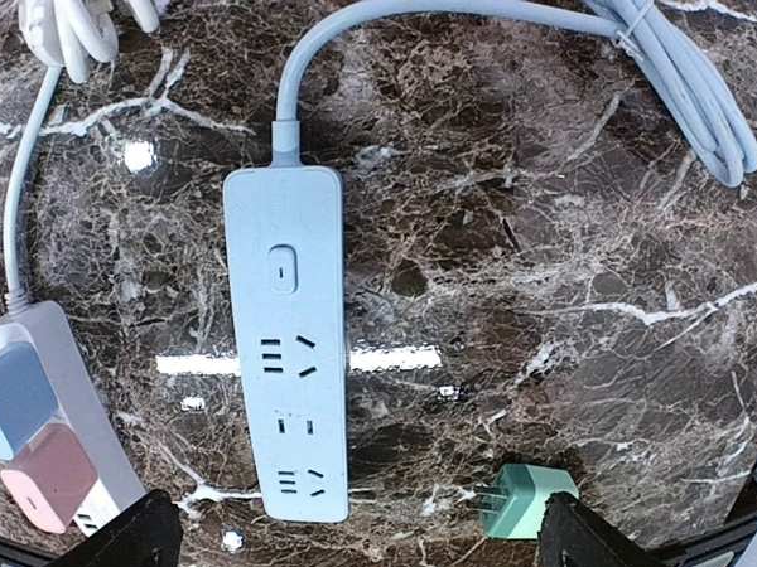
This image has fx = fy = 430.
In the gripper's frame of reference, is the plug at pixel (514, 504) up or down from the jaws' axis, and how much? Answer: 9.5 cm down.
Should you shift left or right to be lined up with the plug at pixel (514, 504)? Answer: Right.
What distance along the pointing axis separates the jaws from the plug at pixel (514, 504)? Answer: ~7.4 cm.
